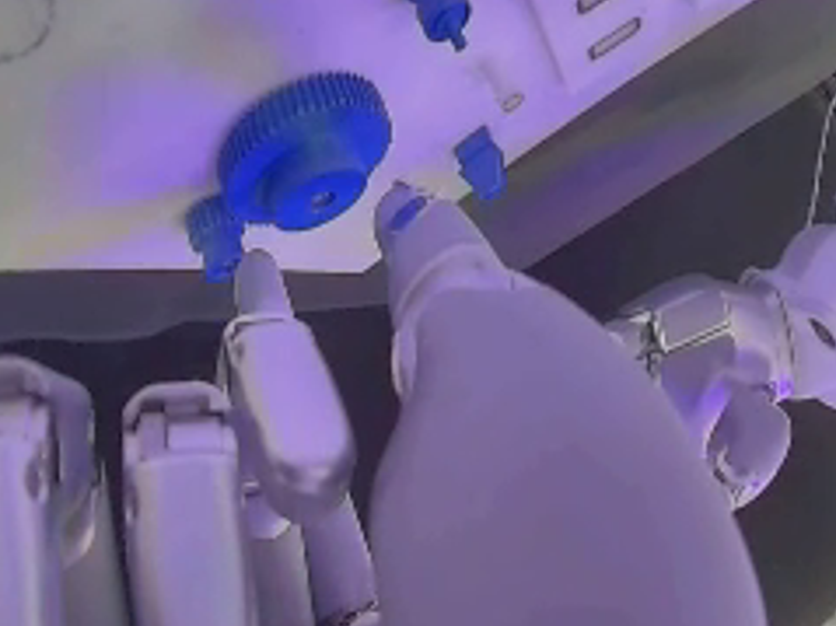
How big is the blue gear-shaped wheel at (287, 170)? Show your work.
Actual span ≈ 5.7 cm
Edges: (239, 218), (373, 85)
Span in pixels = sqrt((373 - 239)^2 + (218 - 85)^2) = 189 px
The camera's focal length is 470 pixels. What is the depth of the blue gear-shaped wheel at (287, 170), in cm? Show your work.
Distance from the camera = focal length * actual span / span in pixels = 470 * 5.7 / 189 = 14.2 cm
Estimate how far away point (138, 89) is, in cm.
10.3
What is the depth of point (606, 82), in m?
0.21
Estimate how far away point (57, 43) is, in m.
0.08
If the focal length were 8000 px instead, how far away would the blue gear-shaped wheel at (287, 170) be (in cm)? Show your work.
Distance from the camera = focal length * actual span / span in pixels = 8000 * 5.7 / 189 = 241.3 cm
